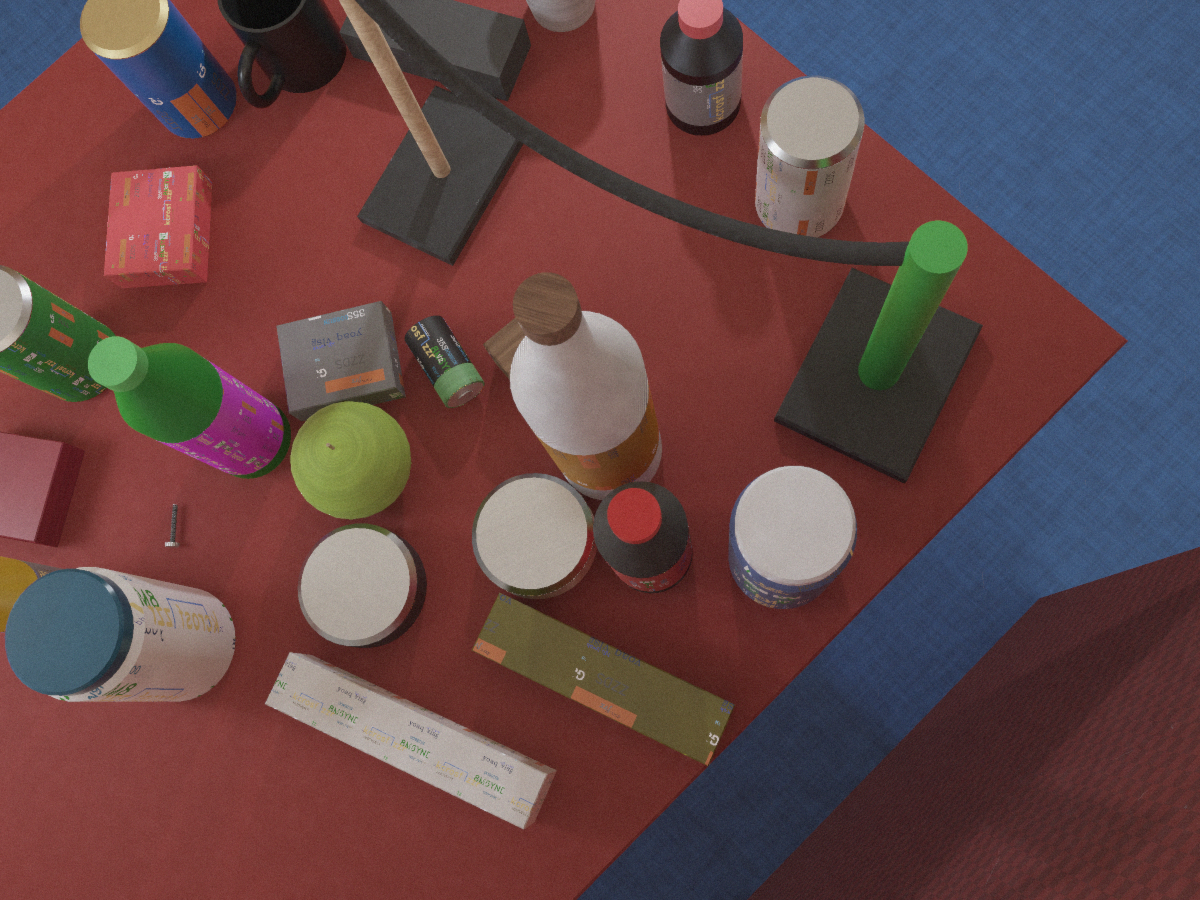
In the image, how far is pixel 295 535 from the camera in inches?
31.72

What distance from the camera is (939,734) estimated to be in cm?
123.7

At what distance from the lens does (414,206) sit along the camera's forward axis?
83.8 cm

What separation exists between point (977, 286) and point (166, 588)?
59.9cm

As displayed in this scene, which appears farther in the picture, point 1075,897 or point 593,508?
point 593,508

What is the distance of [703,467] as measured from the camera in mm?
785

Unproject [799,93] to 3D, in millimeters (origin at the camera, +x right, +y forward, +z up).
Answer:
(128, 708, 230)

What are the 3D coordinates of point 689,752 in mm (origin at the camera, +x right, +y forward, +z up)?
(57, 704, -194)

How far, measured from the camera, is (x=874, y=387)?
76.4 cm

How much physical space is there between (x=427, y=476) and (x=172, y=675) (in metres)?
0.218

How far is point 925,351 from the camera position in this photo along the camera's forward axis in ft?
2.528

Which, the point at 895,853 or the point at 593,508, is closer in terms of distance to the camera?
the point at 593,508

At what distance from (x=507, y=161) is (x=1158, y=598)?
0.649 m

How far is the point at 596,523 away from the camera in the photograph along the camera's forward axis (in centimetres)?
66.2

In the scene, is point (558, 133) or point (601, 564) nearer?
point (601, 564)

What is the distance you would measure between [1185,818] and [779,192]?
1.456 ft

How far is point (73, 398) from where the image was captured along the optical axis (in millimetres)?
834
